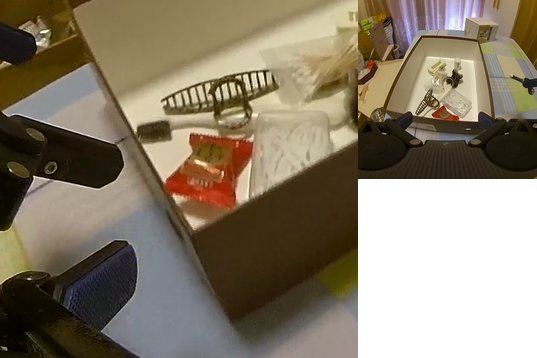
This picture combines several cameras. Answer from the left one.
Quick one: depth of pixel x=301, y=202?
236 millimeters
Quick one: depth of pixel x=51, y=230?
373 millimeters
Quick one: depth of pixel x=43, y=336?
80 millimeters
Quick one: depth of pixel x=336, y=293?
297 millimeters
